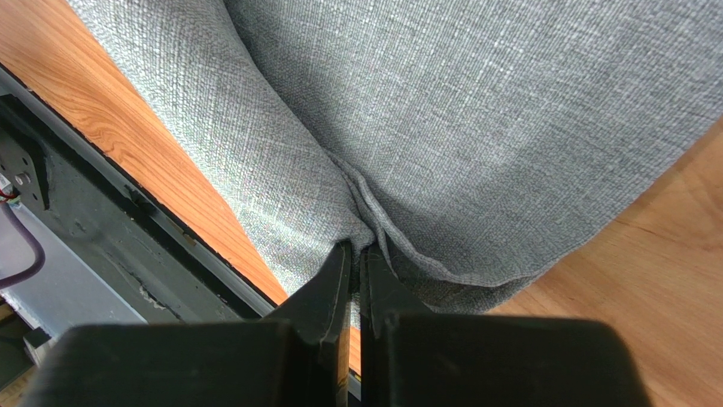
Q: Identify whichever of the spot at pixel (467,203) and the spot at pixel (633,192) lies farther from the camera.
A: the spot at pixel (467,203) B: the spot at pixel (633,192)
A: A
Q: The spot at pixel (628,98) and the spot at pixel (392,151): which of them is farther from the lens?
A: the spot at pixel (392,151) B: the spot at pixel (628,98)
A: A
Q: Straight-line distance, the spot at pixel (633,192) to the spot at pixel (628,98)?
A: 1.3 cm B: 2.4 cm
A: B
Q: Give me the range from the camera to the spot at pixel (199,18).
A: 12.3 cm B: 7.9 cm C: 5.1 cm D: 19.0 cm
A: A
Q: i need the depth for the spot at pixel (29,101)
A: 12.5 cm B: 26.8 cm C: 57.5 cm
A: B
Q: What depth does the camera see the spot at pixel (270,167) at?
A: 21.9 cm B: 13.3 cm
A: B
